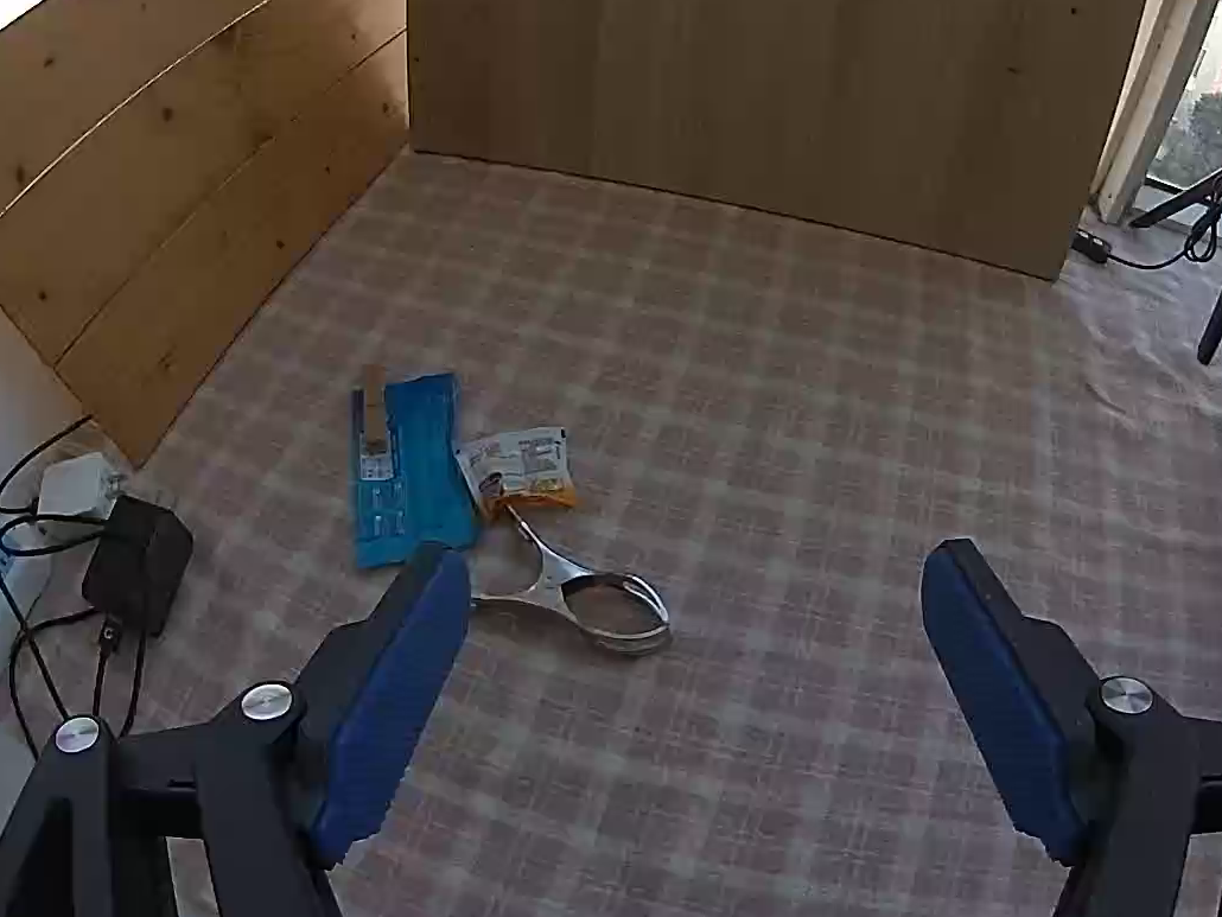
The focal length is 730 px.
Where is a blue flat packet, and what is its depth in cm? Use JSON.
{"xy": [409, 469], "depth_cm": 37.0}
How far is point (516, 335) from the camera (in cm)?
44.5
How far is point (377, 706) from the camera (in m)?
0.073
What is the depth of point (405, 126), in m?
0.576
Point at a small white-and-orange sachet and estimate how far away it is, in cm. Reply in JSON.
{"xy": [520, 469], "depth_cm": 36.8}
